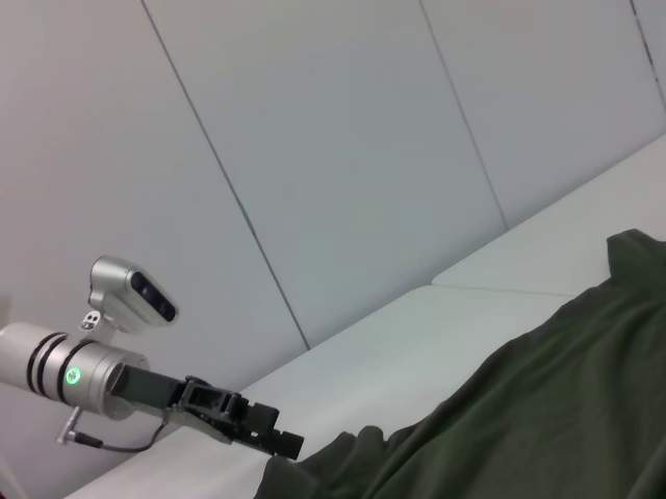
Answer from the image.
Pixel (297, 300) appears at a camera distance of 90.5cm.
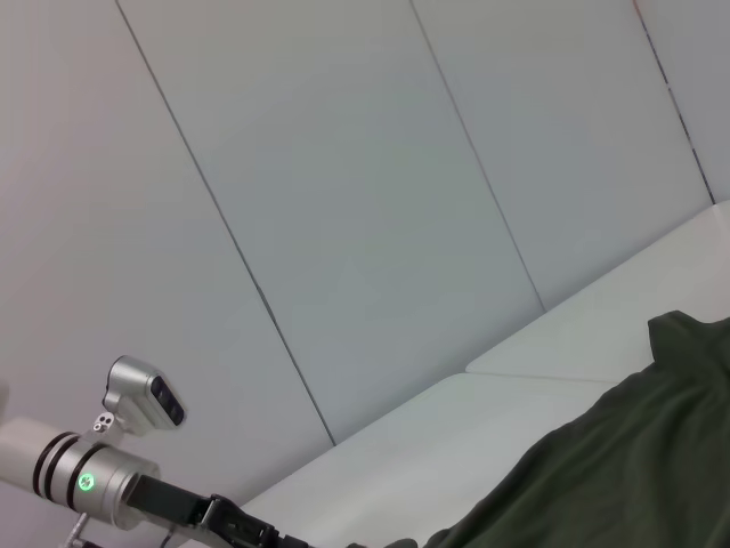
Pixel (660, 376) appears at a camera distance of 62.9cm.
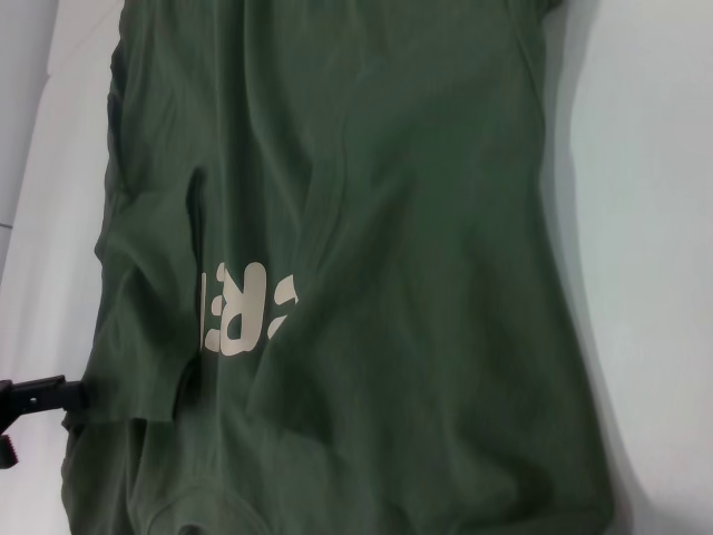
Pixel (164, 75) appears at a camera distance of 54.0cm.
